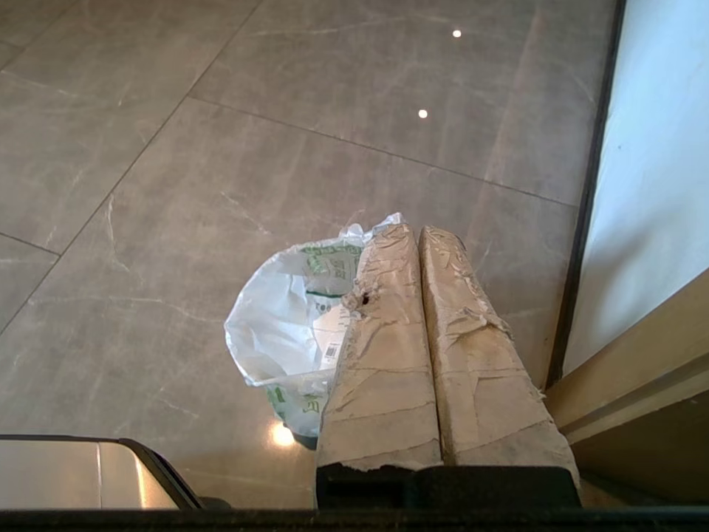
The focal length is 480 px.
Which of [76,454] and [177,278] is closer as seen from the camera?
[76,454]

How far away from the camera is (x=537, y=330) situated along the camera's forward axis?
753 mm

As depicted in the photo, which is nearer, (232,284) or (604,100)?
(232,284)

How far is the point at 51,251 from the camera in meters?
0.835

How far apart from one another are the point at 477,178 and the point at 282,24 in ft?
2.019

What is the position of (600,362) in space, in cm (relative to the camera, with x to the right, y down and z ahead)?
(27.3, 10.7, 51.8)

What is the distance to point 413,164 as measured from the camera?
0.921m

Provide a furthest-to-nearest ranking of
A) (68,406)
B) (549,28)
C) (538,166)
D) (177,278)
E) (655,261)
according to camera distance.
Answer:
1. (549,28)
2. (538,166)
3. (177,278)
4. (68,406)
5. (655,261)

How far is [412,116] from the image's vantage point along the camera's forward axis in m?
0.984

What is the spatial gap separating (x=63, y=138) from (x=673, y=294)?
105.7cm

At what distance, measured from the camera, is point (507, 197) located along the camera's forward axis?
88.1cm

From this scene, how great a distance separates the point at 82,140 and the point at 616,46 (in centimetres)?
114.8

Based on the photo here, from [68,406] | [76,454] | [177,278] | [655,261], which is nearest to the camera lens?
[76,454]

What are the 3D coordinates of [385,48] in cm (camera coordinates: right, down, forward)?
(7.0, -49.7, 109.0)

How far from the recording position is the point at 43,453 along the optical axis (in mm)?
430

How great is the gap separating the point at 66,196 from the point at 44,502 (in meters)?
0.637

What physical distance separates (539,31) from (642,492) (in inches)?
39.41

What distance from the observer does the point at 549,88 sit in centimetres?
102.5

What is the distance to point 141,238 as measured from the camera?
846 mm

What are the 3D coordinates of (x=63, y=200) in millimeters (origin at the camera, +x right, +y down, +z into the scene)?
(-530, -119, 888)

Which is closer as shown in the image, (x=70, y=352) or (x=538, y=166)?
(x=70, y=352)

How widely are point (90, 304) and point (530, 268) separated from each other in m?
0.728

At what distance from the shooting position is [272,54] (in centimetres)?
108.2
